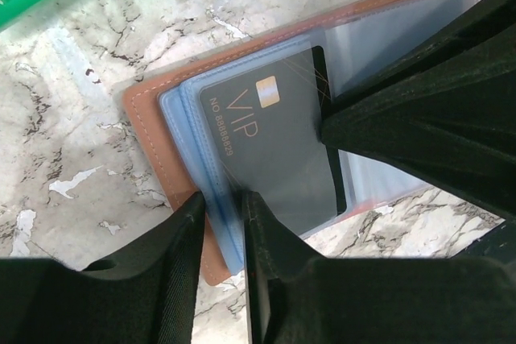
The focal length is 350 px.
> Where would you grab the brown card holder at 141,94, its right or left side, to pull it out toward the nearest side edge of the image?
left
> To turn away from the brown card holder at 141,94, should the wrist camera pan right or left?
right
